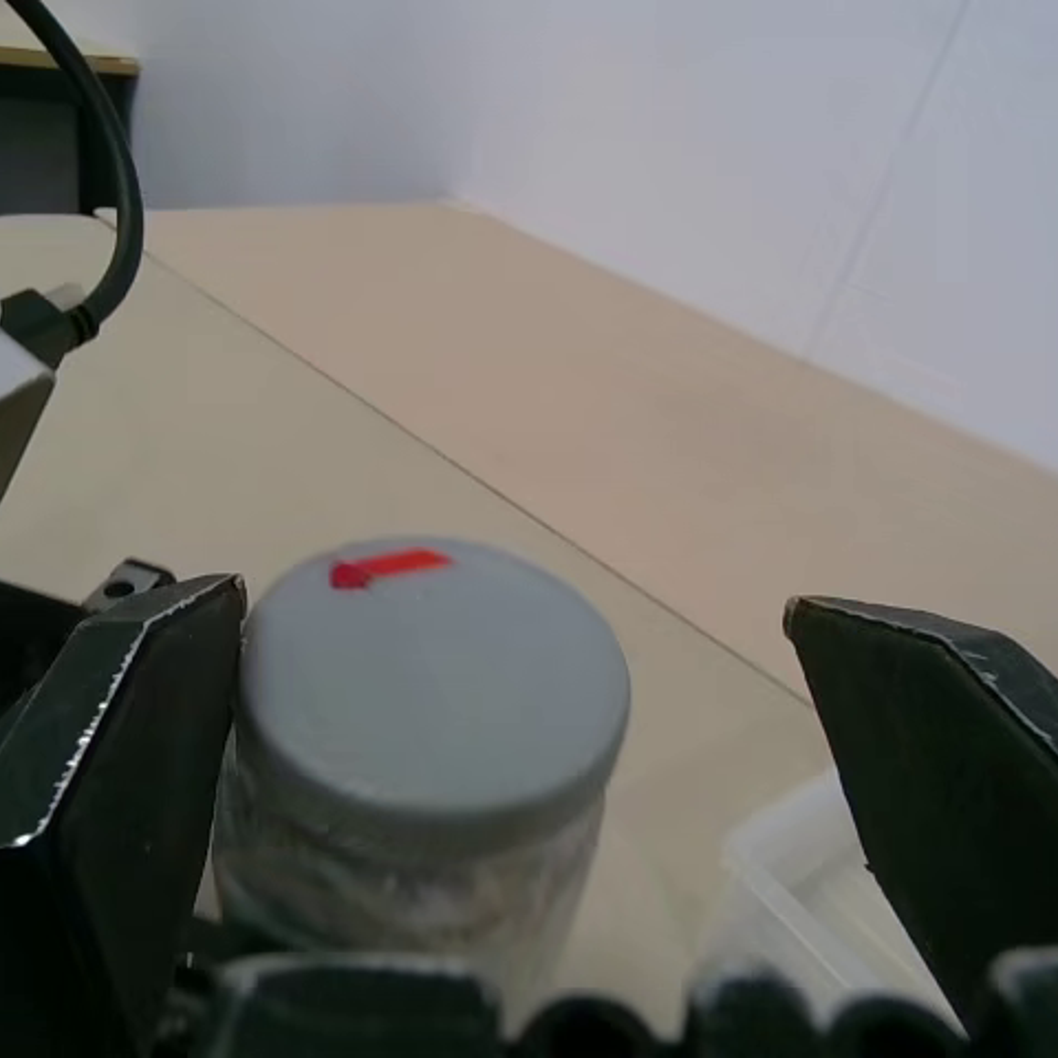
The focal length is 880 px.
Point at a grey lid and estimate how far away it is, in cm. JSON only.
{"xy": [433, 710], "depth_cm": 8.9}
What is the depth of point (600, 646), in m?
0.10
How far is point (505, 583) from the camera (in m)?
0.11
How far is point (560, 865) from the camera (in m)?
0.10
